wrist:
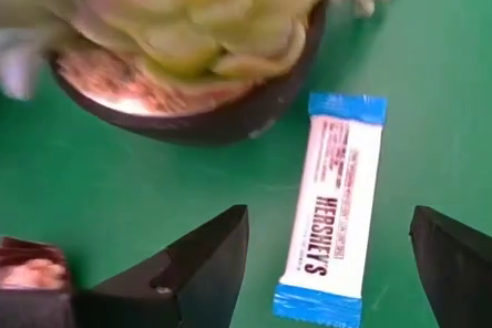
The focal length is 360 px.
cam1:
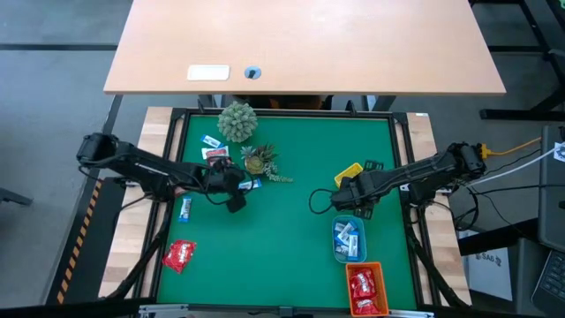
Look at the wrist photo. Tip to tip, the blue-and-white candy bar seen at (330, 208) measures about 95 mm.
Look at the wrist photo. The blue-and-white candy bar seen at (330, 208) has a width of 29 mm.
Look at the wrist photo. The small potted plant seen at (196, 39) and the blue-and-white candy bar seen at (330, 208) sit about 82 mm from each other.
